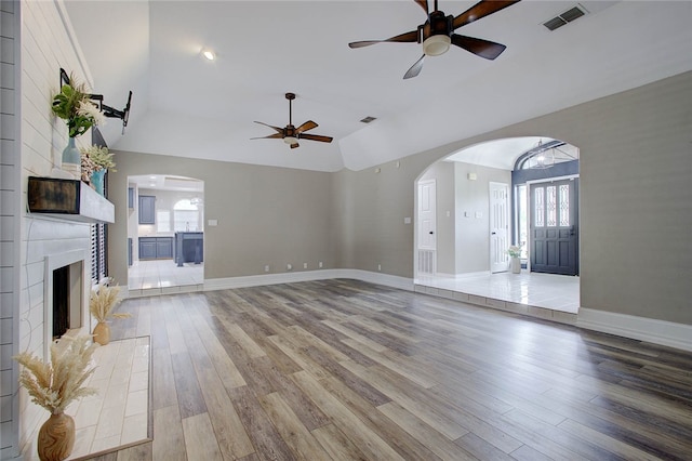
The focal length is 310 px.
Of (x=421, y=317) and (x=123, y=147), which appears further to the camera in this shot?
(x=123, y=147)

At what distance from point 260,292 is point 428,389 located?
4.40 m

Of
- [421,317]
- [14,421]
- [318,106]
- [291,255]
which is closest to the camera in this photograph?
[14,421]

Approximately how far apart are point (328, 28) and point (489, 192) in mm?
5949

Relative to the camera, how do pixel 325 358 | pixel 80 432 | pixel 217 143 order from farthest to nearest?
pixel 217 143 → pixel 325 358 → pixel 80 432

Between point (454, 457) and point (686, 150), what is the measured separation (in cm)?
382

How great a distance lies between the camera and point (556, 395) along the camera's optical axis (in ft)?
7.35

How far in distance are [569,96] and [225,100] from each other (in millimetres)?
4814

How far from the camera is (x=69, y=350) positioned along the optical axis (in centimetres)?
180

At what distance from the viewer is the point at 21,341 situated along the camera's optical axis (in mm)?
1577

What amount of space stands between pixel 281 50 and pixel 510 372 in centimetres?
401

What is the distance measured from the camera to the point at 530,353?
3.01 metres

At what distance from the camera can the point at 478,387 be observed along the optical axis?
7.75ft

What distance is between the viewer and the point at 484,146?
23.2ft

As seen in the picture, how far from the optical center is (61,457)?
162cm

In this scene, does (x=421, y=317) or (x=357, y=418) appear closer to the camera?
(x=357, y=418)

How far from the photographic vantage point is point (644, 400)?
2.15 meters

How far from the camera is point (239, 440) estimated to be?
5.85 feet

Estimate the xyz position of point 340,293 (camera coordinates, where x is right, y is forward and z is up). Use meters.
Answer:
(-0.12, 5.96, -1.22)

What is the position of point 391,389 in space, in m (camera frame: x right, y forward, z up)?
(0.35, 2.36, -1.21)

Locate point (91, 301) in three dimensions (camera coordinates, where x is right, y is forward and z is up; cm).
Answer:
(-272, 329, -76)

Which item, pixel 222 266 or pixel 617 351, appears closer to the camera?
pixel 617 351

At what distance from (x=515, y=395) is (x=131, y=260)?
11.0m
